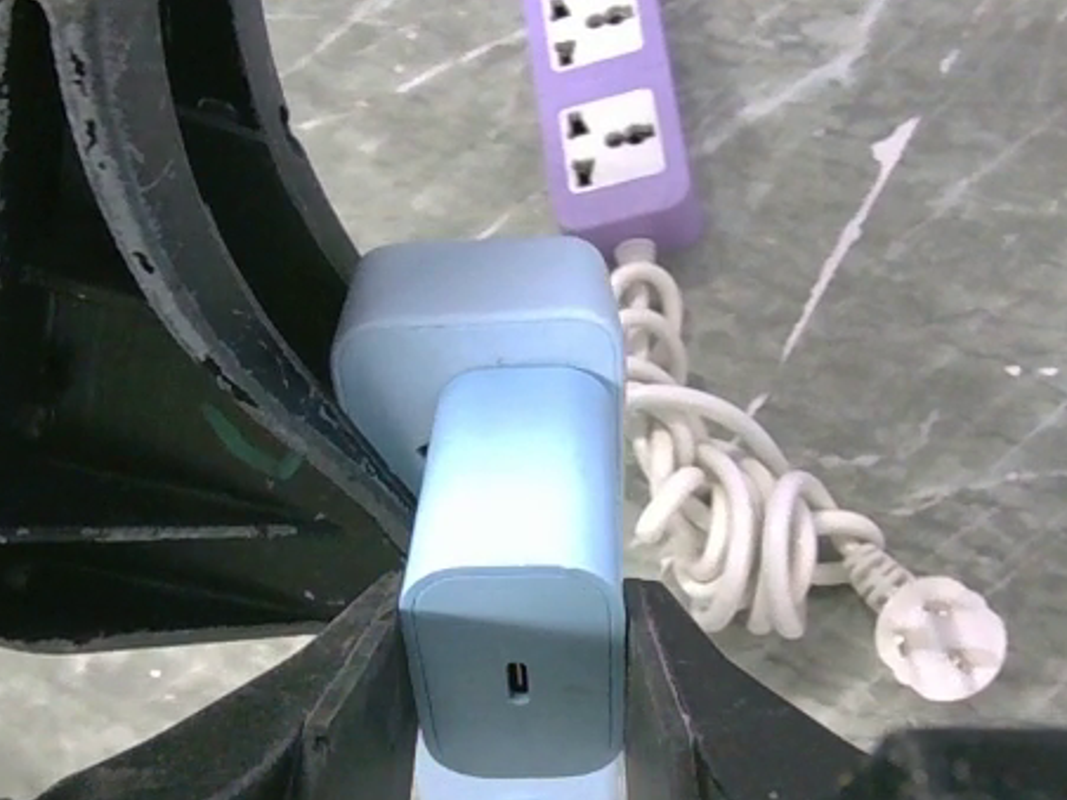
When pixel columns are numbered from the right, which object has the smaller column index, the plug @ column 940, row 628 or the purple power strip?
a) the plug b) the purple power strip
a)
If the plug is pushed straight away from the purple power strip, which way does the plug slide in the image, right or left?
a) left b) right
b)
Sweeping your gaze down the frame from its upper edge, which would you notice first, the purple power strip or the plug?
a) the plug b) the purple power strip
b)
